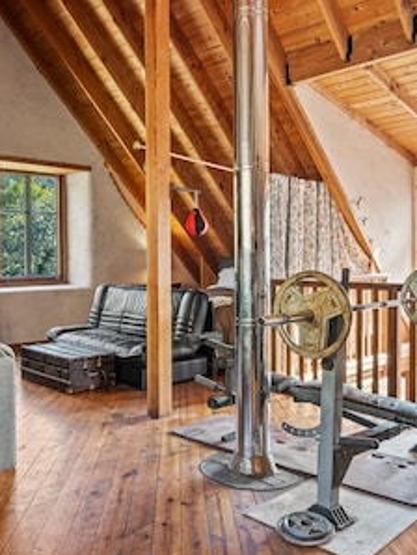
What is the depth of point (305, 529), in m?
2.51
